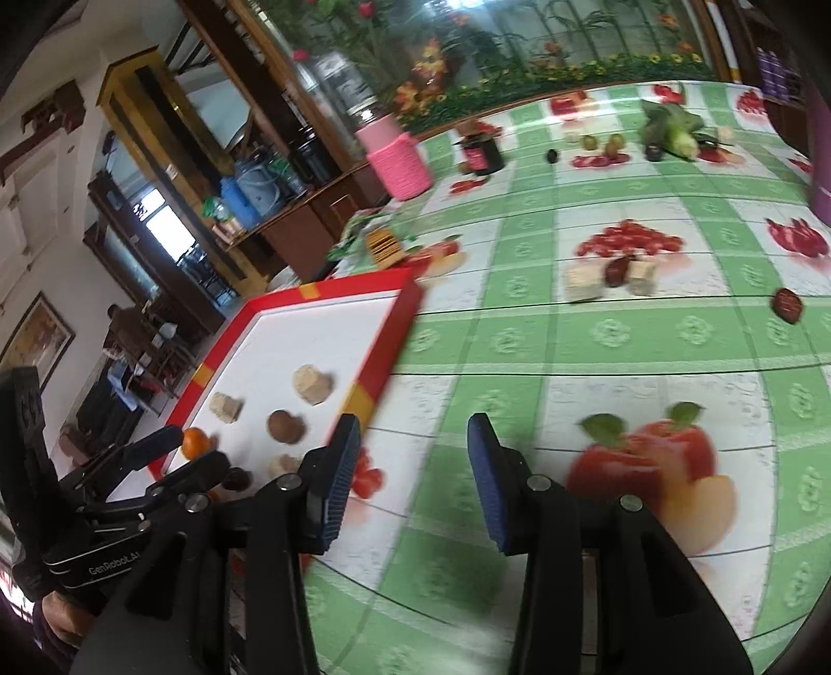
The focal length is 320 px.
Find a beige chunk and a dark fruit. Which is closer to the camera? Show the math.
Beige chunk: pixel (312, 385), depth ≈ 22.6 cm
Dark fruit: pixel (653, 151), depth ≈ 25.0 cm
Compare the depths: 22.6 < 25.0
Closer to the camera: beige chunk
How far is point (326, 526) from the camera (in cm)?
6.9
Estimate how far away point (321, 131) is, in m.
1.183
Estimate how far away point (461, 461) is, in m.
0.160
